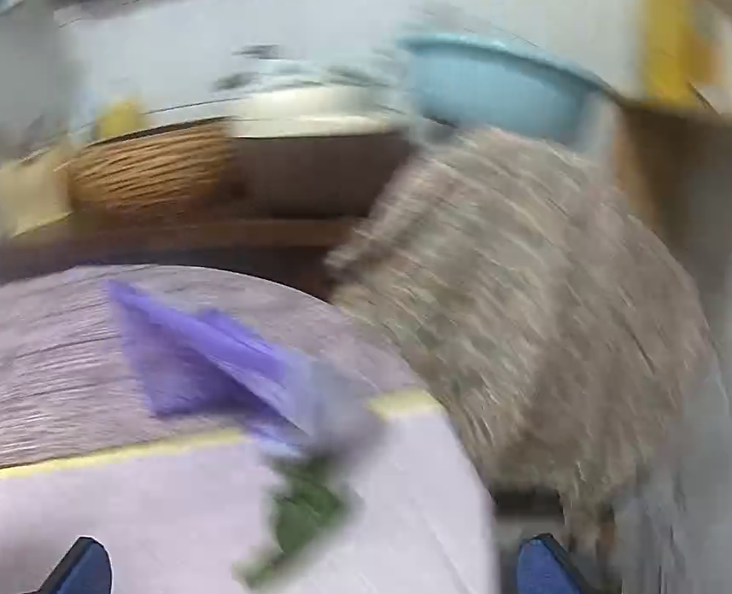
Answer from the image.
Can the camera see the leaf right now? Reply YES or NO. YES
